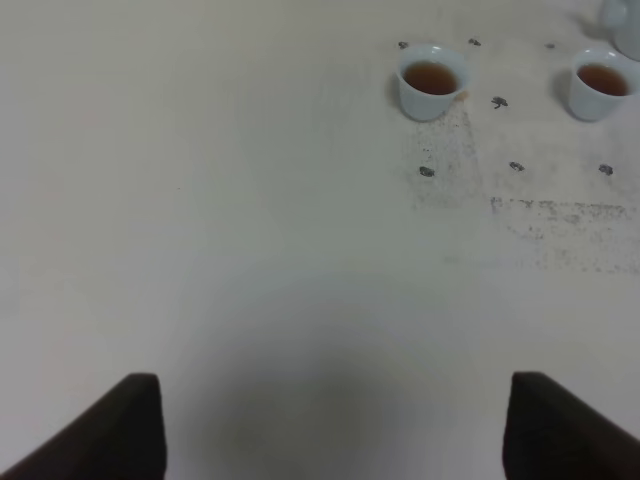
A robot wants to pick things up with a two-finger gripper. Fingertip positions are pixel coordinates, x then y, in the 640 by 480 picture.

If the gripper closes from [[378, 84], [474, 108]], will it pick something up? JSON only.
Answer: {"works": true}

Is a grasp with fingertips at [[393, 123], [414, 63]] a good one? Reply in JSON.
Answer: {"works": true}

